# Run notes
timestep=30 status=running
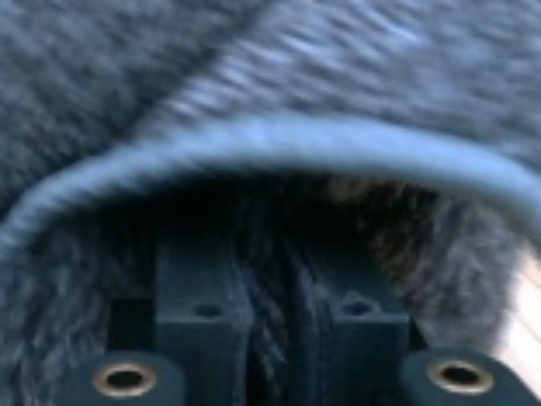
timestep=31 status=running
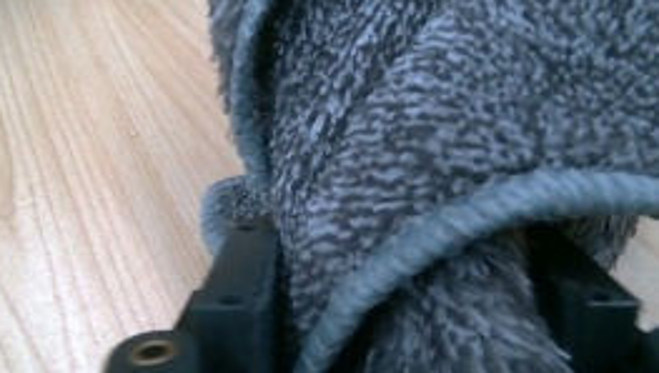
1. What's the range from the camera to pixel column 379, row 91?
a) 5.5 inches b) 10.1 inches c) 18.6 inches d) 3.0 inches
d) 3.0 inches
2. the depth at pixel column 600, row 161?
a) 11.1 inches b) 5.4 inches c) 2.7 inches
c) 2.7 inches
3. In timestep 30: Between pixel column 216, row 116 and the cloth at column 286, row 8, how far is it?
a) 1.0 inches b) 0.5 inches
b) 0.5 inches
